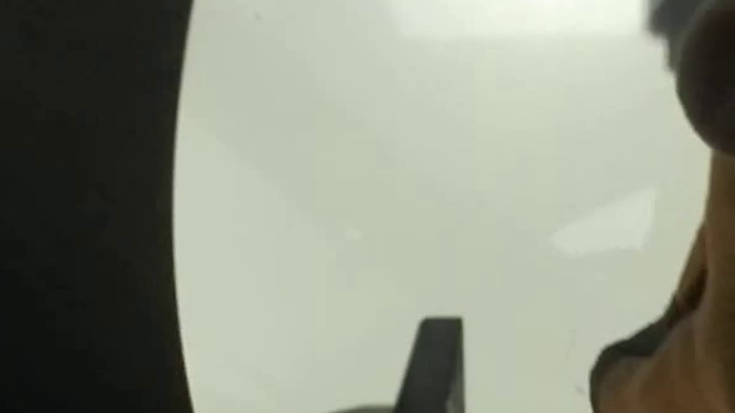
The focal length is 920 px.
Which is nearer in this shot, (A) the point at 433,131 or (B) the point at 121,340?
(A) the point at 433,131

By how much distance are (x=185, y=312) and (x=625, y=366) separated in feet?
0.61

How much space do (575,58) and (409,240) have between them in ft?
0.31

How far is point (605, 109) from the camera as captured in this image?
0.28 metres

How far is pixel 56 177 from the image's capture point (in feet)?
4.81

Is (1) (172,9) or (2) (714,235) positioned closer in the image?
(2) (714,235)

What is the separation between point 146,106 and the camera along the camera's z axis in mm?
1352

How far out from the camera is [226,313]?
38.3 centimetres

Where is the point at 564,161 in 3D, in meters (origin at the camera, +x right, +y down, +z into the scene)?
(0.065, -0.015, 0.298)

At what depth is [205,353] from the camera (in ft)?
1.30

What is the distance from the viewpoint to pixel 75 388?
1676 mm

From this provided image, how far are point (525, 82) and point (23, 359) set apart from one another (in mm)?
1556

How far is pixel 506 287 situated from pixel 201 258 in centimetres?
12.1

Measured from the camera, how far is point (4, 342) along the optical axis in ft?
5.51

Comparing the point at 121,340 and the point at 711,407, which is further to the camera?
the point at 121,340

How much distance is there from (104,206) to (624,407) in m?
1.26

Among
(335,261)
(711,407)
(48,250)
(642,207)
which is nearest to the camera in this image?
(711,407)

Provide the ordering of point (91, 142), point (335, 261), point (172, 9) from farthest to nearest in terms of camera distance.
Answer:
point (91, 142) → point (172, 9) → point (335, 261)

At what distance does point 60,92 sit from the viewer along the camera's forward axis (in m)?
1.39

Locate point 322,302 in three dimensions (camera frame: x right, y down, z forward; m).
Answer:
(-0.016, 0.037, 0.362)

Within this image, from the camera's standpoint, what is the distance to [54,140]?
4.711ft

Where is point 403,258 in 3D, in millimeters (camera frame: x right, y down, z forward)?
(14, 19, 339)

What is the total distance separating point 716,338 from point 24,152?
1.38m
